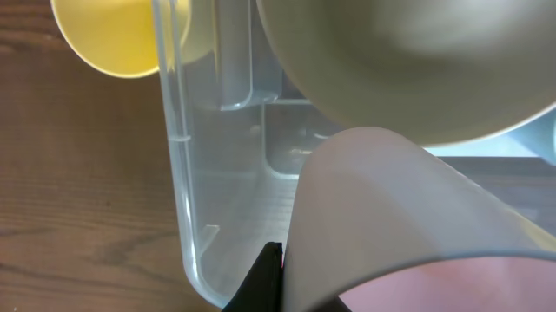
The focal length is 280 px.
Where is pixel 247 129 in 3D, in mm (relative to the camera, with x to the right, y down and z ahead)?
(-29, -24, 246)

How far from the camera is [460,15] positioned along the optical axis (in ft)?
0.590

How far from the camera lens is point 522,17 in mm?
163

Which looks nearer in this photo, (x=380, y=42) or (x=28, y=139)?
(x=380, y=42)

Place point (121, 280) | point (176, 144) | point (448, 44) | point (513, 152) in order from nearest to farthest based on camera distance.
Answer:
1. point (176, 144)
2. point (448, 44)
3. point (513, 152)
4. point (121, 280)

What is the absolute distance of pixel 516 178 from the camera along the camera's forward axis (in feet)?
0.775

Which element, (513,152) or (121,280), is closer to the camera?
(513,152)

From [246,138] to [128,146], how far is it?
11.6cm

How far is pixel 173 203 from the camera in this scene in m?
0.280

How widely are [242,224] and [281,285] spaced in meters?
0.207

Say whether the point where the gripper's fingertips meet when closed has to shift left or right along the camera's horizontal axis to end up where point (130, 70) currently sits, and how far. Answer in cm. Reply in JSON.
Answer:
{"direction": "left", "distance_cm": 8.5}

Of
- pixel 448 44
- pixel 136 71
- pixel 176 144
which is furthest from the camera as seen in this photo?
pixel 448 44

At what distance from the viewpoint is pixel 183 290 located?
313 millimetres

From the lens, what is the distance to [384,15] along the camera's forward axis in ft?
0.621

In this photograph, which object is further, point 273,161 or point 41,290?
point 41,290

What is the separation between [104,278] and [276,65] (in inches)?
12.01

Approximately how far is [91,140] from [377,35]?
0.878 ft

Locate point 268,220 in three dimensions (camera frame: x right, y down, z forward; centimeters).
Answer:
(-1.1, 6.2, 27.5)

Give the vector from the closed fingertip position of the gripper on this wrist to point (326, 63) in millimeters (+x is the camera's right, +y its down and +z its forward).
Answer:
(28, -89, 73)

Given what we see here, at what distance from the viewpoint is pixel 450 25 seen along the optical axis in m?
0.183

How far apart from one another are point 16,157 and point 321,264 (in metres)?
0.352

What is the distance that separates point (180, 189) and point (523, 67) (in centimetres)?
19.2

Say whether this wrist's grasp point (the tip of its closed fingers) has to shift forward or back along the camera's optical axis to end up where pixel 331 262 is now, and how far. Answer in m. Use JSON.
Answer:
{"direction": "back", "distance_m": 0.031}

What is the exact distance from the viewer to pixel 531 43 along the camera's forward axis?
156mm

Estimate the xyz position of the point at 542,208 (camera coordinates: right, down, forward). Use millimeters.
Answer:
(228, 45, 242)

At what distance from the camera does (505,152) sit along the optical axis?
22.9 centimetres

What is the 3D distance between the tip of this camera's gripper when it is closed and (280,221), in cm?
18.1
